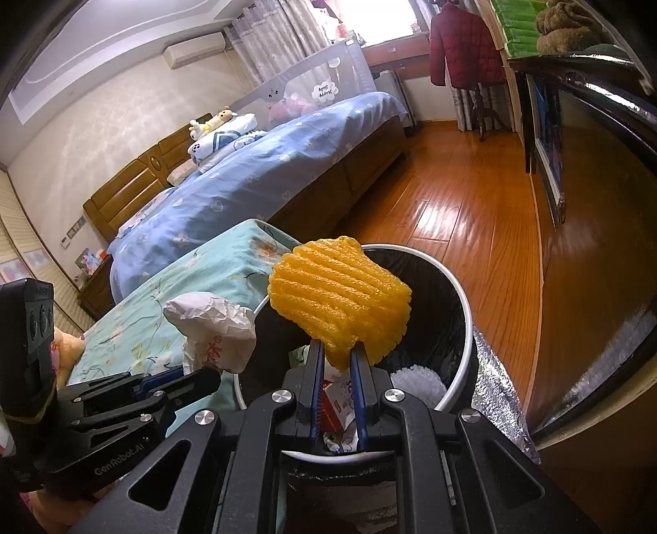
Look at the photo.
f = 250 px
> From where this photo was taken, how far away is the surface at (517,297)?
around 59.8 cm
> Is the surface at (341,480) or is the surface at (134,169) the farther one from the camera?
the surface at (134,169)
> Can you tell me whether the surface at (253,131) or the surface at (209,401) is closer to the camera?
the surface at (209,401)
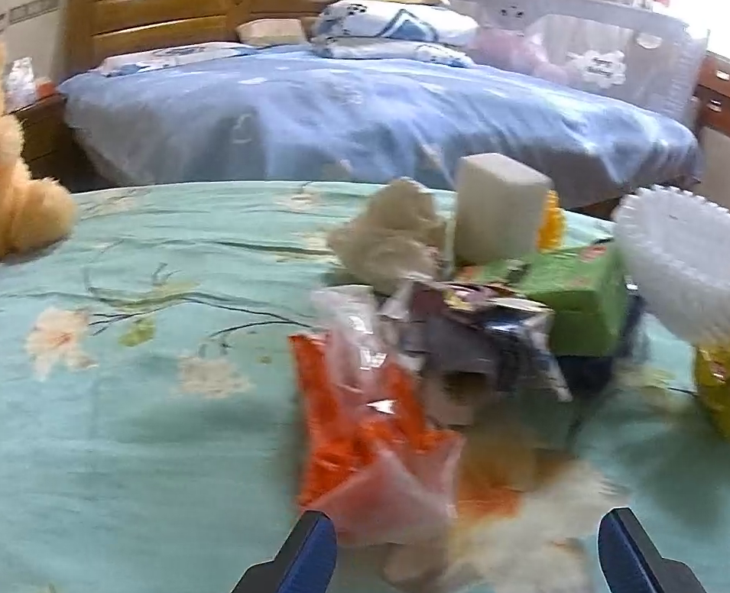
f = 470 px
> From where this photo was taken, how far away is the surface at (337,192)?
around 44.4 cm
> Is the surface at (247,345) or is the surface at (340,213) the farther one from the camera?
the surface at (340,213)
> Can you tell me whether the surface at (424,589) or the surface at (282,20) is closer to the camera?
the surface at (424,589)
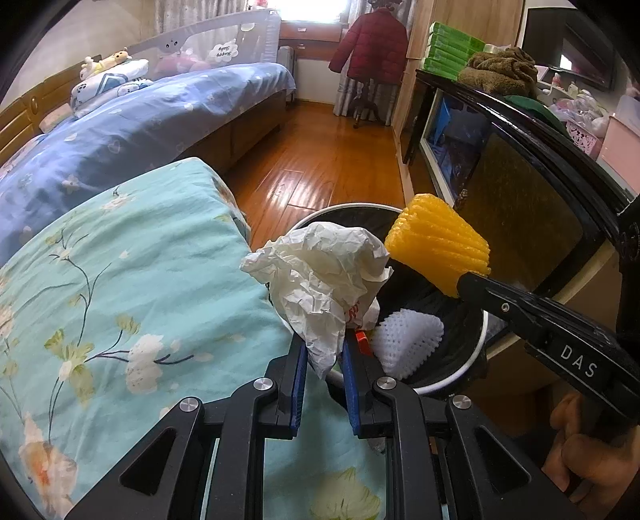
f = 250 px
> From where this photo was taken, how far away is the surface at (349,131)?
around 164.9 cm
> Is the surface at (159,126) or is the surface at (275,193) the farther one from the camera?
the surface at (275,193)
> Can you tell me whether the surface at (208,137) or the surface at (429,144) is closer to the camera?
the surface at (208,137)
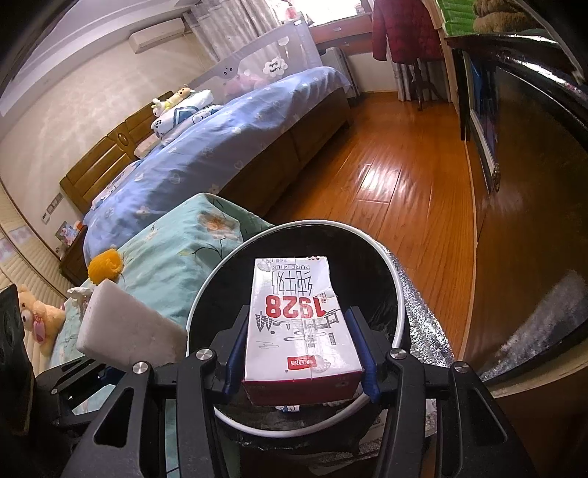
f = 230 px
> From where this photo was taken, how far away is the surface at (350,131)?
around 141.1 cm
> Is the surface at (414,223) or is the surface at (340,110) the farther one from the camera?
the surface at (340,110)
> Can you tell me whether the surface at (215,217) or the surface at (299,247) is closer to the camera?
the surface at (299,247)
